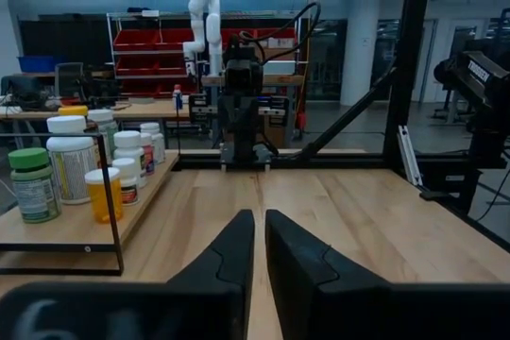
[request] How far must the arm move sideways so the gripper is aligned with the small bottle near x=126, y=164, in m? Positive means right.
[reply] -0.174
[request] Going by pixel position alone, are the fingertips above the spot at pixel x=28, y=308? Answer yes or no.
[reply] Yes
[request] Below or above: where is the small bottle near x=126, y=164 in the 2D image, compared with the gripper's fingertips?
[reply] Above
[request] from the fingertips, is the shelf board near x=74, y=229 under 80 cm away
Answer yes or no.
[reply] Yes
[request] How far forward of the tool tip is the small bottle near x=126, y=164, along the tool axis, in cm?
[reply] 33.3
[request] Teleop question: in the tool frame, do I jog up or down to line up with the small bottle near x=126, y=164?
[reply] down
